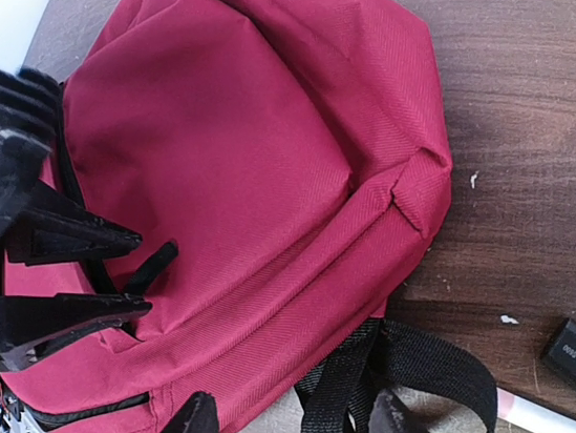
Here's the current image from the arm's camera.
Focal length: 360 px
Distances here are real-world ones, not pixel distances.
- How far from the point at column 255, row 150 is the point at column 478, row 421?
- 16.9 centimeters
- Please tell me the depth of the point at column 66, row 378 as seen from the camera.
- 20.1 centimeters
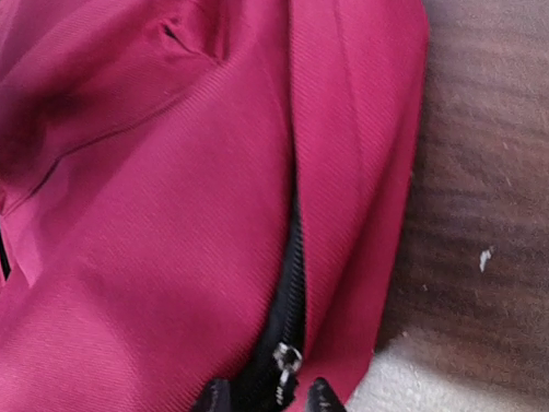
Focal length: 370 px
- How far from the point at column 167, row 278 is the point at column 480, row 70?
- 12.8 centimeters
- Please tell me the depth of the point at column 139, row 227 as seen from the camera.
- 10.2 centimeters
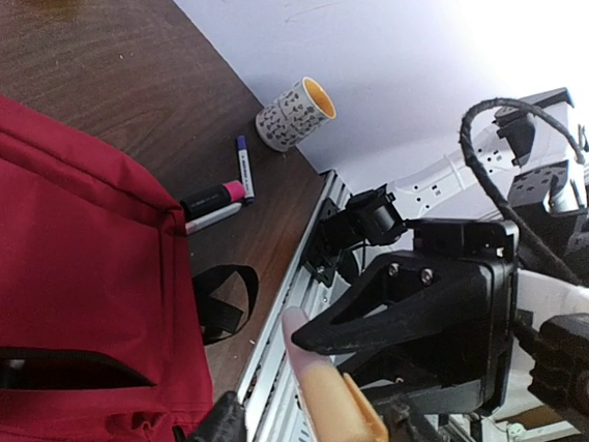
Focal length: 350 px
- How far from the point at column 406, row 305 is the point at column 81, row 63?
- 44.6 centimeters
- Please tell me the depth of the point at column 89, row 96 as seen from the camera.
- 34.6 centimeters
